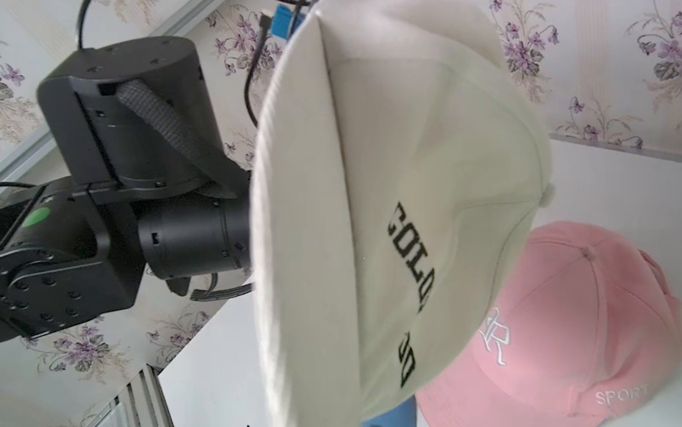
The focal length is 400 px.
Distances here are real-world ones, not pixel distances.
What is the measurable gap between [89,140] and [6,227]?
93 millimetres

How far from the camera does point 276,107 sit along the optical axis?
2.89 inches

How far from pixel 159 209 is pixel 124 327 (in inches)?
24.32

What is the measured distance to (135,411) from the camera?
0.700 metres

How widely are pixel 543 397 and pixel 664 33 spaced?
406mm

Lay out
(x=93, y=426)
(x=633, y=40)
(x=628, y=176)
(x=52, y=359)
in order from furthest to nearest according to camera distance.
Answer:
(x=93, y=426) → (x=52, y=359) → (x=628, y=176) → (x=633, y=40)

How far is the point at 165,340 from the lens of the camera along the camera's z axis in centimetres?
78.1

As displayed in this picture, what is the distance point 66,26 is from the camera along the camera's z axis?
22.66 inches

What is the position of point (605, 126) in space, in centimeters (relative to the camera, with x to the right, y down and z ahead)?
(38.8, -11.8, 57.7)

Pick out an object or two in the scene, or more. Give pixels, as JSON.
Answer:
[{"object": "crown", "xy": [443, 158]}, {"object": "brim", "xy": [309, 300]}]

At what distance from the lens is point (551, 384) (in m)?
0.353

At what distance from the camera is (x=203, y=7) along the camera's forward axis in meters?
0.637

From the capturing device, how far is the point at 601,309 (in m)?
0.343

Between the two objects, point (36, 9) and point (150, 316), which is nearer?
point (36, 9)

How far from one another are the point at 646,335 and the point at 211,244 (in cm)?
36.2

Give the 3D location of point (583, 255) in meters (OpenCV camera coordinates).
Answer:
(0.224, 0.037, 0.363)

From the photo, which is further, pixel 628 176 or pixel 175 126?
pixel 628 176

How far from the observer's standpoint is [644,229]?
1.506 feet
